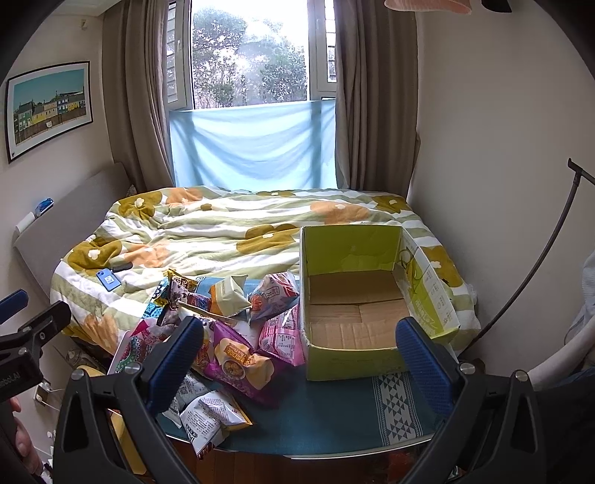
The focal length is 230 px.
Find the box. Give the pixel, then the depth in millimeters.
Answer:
[357, 294], 478 millimeters

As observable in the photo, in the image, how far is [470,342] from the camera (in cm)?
57.1

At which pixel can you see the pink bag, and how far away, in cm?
(283,335), 32.9 cm

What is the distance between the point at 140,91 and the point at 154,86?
3.92 inches

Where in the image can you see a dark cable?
[539, 261]

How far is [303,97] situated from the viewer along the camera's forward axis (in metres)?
1.269

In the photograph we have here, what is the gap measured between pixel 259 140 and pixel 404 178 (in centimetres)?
101.8

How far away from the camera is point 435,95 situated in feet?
2.831

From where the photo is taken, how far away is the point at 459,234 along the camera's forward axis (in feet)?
2.893

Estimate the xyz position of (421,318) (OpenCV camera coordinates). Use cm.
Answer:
(23.4, 12.2, 37.6)

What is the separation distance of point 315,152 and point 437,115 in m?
0.858

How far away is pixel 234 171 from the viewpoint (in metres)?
1.509

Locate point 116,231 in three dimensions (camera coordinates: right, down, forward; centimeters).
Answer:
(-91.5, -11.3, 87.6)

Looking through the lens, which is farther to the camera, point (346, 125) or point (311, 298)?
point (346, 125)

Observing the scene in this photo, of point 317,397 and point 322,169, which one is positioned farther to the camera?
point 322,169

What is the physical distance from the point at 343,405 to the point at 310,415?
53mm

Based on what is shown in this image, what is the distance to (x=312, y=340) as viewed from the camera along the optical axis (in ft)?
1.286

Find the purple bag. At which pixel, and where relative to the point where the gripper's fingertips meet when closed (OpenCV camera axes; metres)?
(238, 361), offset (-0.080, 0.105, 0.142)

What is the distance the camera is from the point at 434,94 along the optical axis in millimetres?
867

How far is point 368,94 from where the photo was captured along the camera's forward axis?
1087 mm
